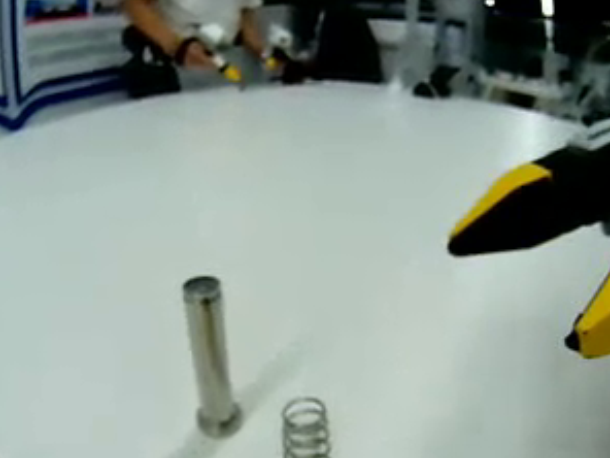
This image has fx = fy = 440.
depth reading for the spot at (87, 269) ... 25 centimeters
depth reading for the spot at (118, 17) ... 213 centimeters
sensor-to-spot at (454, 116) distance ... 93 centimeters
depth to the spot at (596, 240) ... 32 centimeters
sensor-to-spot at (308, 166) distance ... 46 centimeters
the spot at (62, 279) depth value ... 24 centimeters
